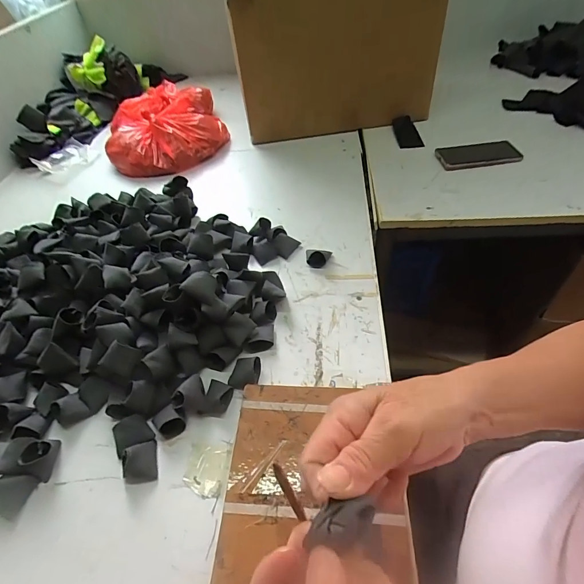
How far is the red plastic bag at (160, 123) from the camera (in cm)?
90.2
